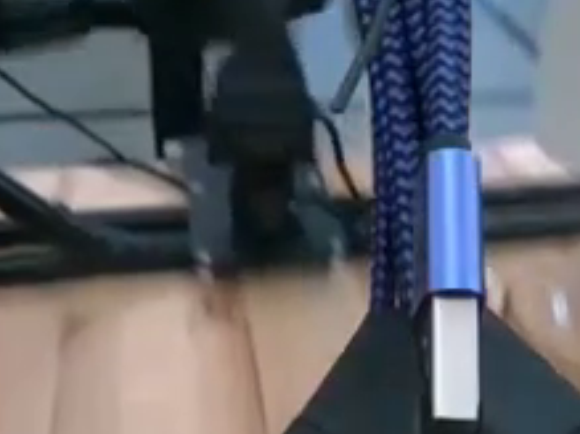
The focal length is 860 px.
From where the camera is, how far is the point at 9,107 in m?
2.908

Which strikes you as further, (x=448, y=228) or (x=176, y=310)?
(x=176, y=310)

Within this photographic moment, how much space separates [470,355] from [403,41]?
0.147 ft

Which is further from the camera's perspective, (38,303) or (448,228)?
(38,303)

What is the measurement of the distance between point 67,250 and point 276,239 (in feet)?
0.549

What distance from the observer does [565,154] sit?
1.694 ft

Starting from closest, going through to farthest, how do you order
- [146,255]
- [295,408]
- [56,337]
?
[295,408], [56,337], [146,255]

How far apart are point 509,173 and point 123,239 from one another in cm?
37.8

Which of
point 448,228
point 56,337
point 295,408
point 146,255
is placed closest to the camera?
point 448,228

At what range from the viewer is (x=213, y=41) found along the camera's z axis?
0.757 feet

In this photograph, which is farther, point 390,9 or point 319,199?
point 319,199

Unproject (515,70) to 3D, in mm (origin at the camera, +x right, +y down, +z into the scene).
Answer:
(873, -568, 3270)

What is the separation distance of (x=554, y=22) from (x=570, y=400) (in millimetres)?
469

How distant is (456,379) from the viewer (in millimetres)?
85

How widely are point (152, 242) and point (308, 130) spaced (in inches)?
6.39

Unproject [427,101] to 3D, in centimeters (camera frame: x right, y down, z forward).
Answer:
(1.8, -1.5, 10.8)

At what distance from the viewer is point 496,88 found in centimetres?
311.1

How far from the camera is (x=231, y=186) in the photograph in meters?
0.720

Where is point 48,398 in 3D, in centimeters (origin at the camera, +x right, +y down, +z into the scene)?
(-16.1, 12.2, 59.1)

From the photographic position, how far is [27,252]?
712mm

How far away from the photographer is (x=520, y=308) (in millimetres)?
620

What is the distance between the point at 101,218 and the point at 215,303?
5.74 inches

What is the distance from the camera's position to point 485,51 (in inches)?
134.43
